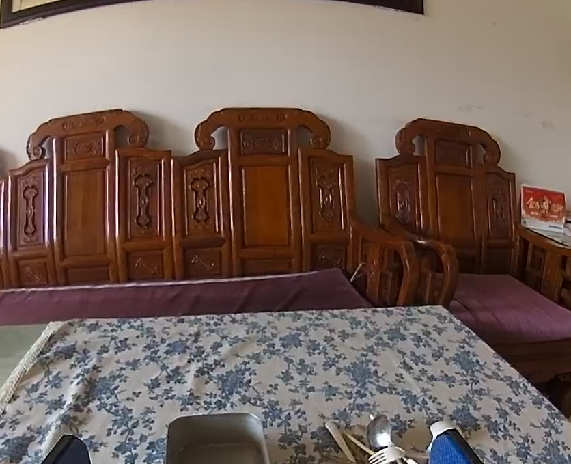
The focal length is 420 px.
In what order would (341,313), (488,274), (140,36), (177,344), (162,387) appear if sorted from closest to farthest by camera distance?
(162,387), (177,344), (341,313), (140,36), (488,274)

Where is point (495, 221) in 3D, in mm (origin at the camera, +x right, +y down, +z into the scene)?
(942, -83, 1733)

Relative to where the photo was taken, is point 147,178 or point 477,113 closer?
point 147,178

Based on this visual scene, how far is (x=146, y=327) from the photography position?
2.872 ft

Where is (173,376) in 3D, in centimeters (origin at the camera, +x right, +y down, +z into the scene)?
(-19.7, 24.9, 68.3)

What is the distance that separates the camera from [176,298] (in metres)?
1.334

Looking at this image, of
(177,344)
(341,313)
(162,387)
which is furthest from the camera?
(341,313)

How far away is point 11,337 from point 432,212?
156.7 cm

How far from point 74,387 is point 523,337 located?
122.1 cm

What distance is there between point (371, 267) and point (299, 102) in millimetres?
728

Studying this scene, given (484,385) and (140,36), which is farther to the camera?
(140,36)

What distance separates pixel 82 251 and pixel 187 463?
1.250 meters

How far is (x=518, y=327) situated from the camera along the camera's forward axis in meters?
1.140

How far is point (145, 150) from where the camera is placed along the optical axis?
61.14 inches

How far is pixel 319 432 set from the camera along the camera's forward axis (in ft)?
1.812

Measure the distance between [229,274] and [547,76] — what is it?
186.1 centimetres

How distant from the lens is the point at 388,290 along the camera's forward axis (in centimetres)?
123.9

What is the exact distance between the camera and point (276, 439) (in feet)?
1.752

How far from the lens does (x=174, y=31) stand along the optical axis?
1528mm

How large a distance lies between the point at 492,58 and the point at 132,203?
1728 millimetres

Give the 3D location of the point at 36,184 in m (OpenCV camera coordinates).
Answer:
(-0.993, -0.235, 1.490)

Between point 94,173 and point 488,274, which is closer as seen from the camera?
point 94,173

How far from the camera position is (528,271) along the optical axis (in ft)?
5.361
